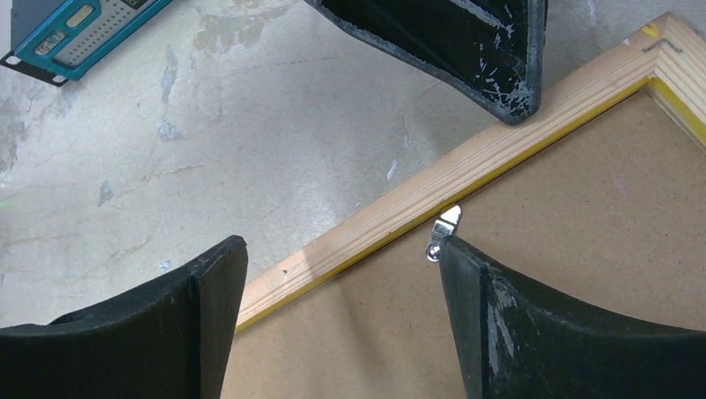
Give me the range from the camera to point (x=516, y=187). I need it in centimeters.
14.8
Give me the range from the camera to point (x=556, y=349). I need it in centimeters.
6.8
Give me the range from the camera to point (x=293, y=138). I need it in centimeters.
20.9
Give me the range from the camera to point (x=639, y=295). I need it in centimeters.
12.6
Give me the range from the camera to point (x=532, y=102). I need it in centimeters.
12.9
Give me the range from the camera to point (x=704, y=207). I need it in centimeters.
12.2
